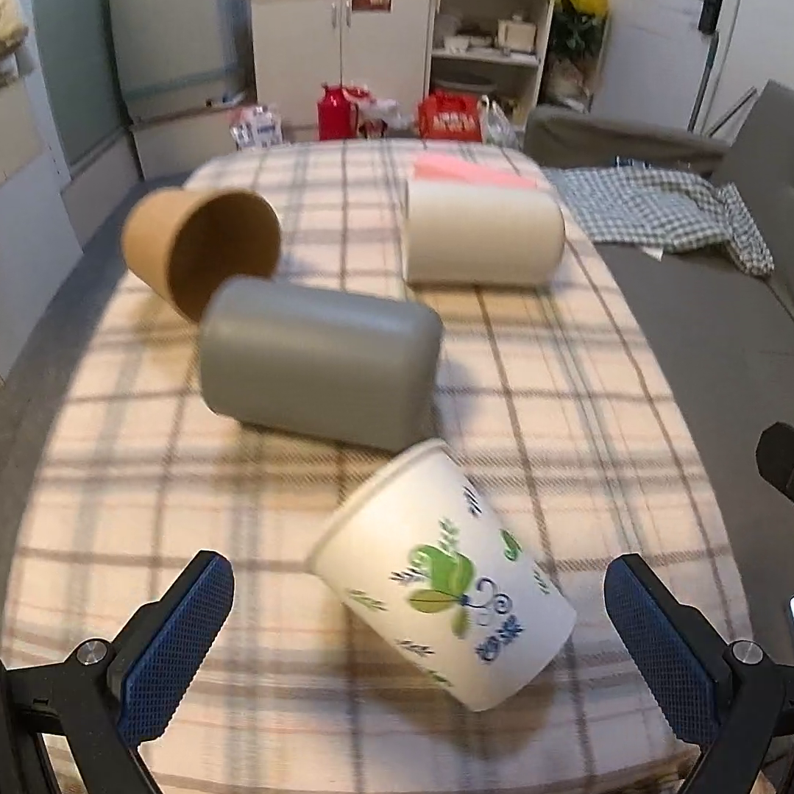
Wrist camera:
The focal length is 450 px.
Prompt: Suppose a light puff of air blows the brown paper cup at column 186, row 241 slightly toward the camera's left. Do the brown paper cup at column 186, row 241 and the grey cylinder at column 330, row 364 end up further apart or closer together?
Response: further apart

Prompt: With the camera turning rightward, would whatever is at the centre of the current view leave the shot earlier or later than the plaid cloth at column 673, row 211?
Response: earlier

Prompt: Should the operator aim the camera further right or left to frame the brown paper cup at column 186, row 241 in the middle?
Response: left

Prompt: To make the grey cylinder at column 330, row 364's bounding box enclose the cream cylinder at column 472, row 235 as well, do you extend it on the left or right side?
Response: right

